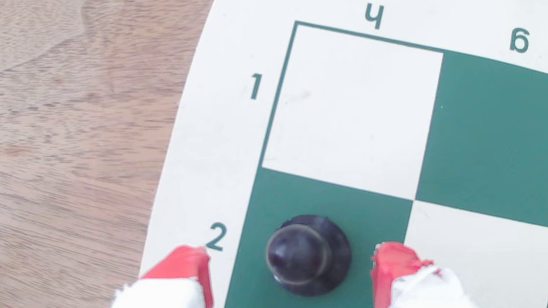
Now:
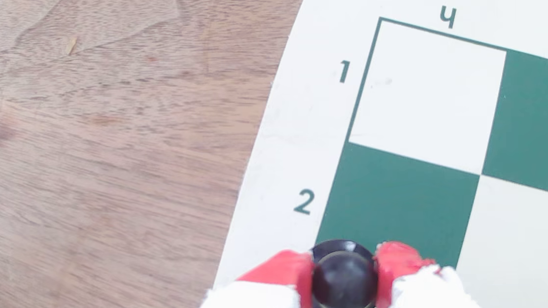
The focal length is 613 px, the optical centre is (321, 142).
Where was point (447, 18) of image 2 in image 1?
[373, 17]
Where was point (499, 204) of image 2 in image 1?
[437, 233]
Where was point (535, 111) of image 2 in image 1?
[479, 122]
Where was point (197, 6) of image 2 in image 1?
[102, 20]
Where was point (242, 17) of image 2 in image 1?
[147, 29]
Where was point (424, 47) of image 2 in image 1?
[346, 53]
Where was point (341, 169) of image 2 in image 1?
[255, 199]
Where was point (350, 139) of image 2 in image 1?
[263, 164]
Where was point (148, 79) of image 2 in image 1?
[54, 103]
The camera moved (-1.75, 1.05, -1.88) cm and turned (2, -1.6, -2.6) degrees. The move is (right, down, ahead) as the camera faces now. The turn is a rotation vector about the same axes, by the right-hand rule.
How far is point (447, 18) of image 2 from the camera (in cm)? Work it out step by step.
Same point in image 1: (373, 17)
Lens distortion: too large to triangulate
Estimated depth ≈ 16.7 cm
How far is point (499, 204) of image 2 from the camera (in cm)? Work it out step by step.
Same point in image 1: (437, 233)
Lens distortion: too large to triangulate
Estimated depth ≈ 15.3 cm
